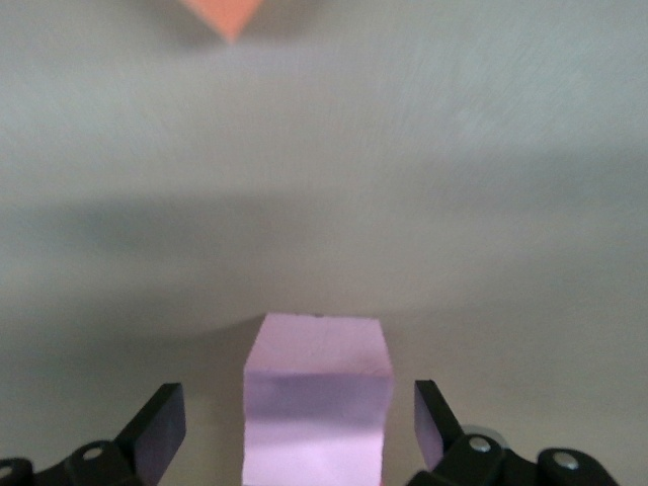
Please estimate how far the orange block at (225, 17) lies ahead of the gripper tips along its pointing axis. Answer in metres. 0.019 metres
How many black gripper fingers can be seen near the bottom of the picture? Two black gripper fingers can be seen.
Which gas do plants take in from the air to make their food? Plants take in carbon dioxide to make their food.
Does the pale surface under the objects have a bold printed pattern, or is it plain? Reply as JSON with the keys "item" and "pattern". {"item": "pale surface", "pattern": "plain"}
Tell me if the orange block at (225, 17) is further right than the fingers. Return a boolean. false
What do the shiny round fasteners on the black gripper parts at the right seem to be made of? They seem to be made of metal.
